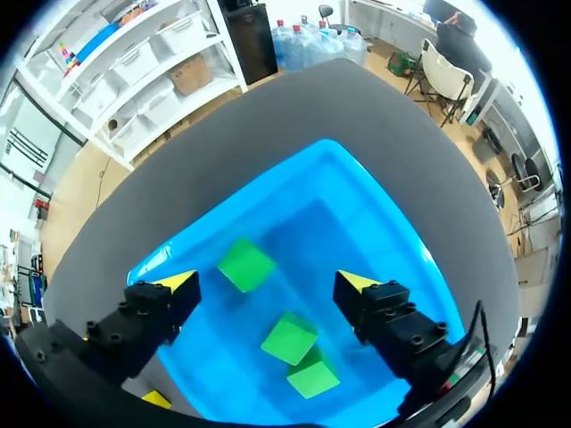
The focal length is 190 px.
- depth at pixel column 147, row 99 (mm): 896
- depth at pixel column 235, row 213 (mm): 105
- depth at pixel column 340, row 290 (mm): 100
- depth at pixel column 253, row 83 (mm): 1275
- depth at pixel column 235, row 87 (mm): 1280
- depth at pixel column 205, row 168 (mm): 205
